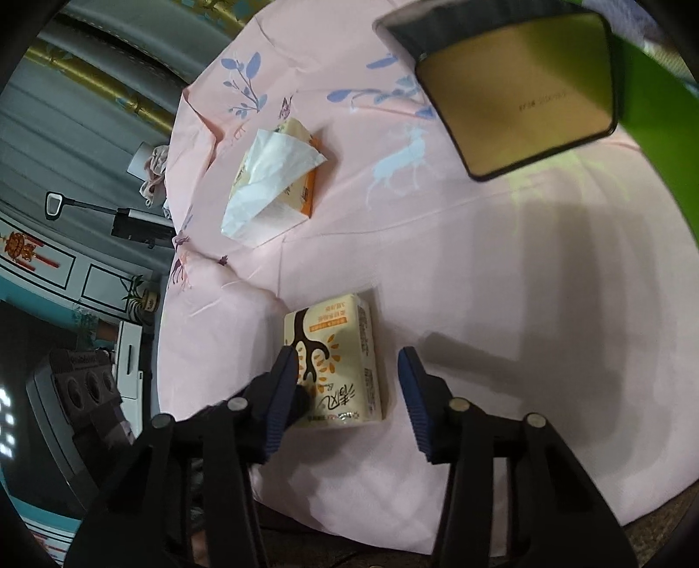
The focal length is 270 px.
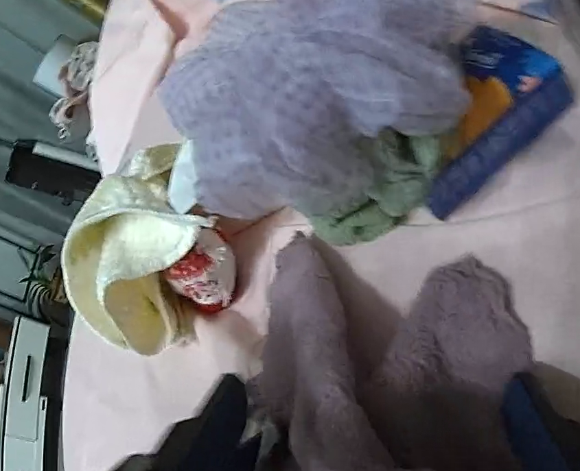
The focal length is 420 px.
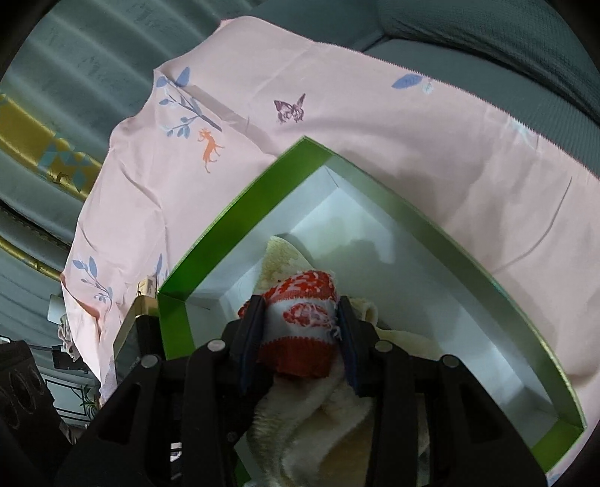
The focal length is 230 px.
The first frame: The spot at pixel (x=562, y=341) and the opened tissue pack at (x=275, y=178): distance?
22.2 centimetres
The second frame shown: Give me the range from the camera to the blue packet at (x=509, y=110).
12.1 centimetres
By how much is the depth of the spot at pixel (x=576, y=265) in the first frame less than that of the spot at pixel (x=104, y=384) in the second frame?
23.6 centimetres
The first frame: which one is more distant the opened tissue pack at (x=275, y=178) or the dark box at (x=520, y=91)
The opened tissue pack
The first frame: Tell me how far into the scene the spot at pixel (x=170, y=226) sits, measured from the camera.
118.3 centimetres
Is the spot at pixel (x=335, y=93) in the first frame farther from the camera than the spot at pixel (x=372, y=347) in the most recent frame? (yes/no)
Yes
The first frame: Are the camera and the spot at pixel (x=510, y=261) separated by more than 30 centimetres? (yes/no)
No
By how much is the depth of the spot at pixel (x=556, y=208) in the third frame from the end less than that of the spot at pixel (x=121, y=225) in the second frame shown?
10.1 centimetres
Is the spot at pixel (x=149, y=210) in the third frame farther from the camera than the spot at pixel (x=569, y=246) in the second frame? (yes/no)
Yes
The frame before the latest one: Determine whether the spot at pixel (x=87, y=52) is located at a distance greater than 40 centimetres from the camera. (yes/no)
Yes
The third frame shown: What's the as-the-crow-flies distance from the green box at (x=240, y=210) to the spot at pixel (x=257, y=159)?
15.6 centimetres
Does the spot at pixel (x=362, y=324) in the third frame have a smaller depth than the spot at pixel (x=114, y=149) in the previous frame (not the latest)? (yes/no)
Yes
